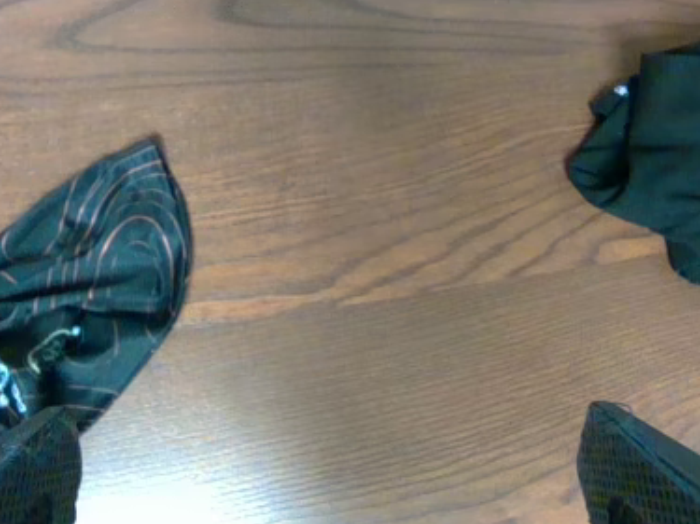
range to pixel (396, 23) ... 20.4 inches
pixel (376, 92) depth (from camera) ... 19.9 inches
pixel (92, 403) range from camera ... 17.0 inches
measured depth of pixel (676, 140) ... 19.0 inches
